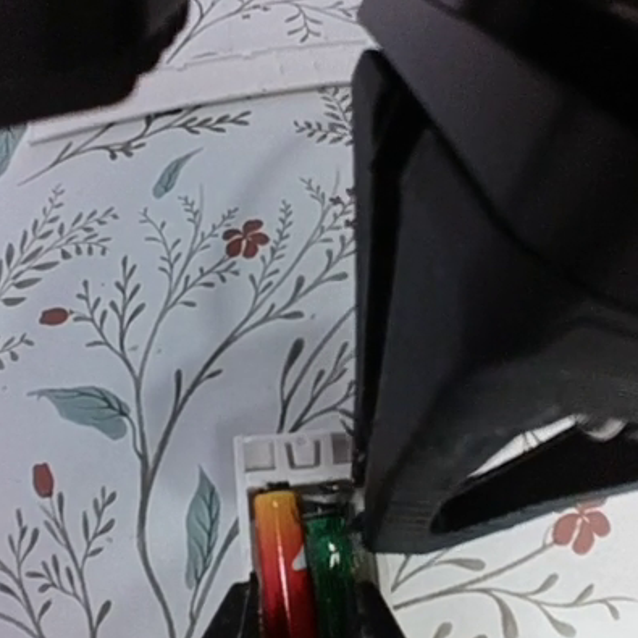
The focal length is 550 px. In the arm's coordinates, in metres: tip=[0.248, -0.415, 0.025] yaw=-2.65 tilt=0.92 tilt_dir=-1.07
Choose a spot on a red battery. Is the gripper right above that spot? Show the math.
Red battery: at (286, 590)
Spot straight below the gripper: (304, 603)
Gap right in the image: about -0.004 m
Gap up in the image: about 0.003 m
Image right, in the arm's axes = (cos(yaw), sin(yaw)) = (cos(-2.65), sin(-2.65)) = (-0.882, -0.472)
Image up, in the arm's axes = (-sin(yaw), cos(yaw)) = (0.472, -0.882)
Move = gap right * image right + gap up * image up = -0.004 * (-0.882, -0.472) + 0.003 * (0.472, -0.882) = (0.005, -0.001) m
Target = tip + move = (0.248, -0.415) + (0.005, -0.001) = (0.253, -0.416) m
Distance to move = sqrt(0.005^2 + (-0.001)^2) = 0.005 m
Lined up (within 0.02 m)? 0.005 < 0.02, so yes
